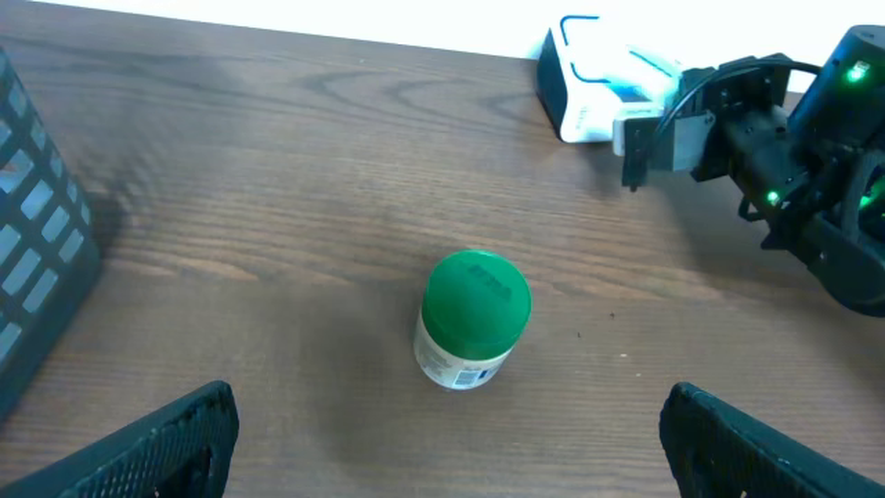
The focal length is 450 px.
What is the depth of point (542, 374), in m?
0.34
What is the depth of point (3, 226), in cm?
23.2
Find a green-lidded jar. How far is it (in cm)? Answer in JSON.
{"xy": [474, 313], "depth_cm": 26.6}
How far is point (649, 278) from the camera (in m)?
0.41
